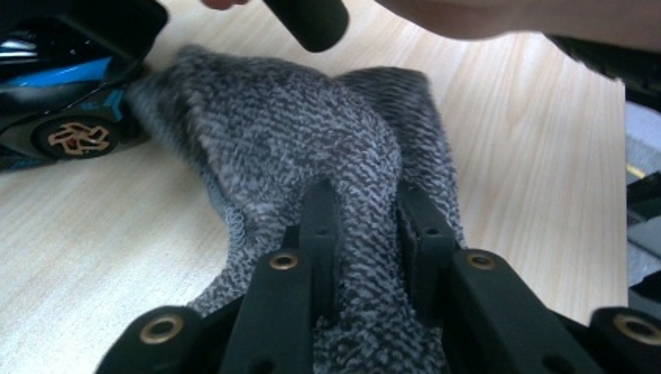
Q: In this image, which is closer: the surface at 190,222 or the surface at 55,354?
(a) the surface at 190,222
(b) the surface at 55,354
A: (b)
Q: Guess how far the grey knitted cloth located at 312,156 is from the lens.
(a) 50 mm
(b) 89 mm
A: (b)
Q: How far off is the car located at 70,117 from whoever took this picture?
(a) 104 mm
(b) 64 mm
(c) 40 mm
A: (a)
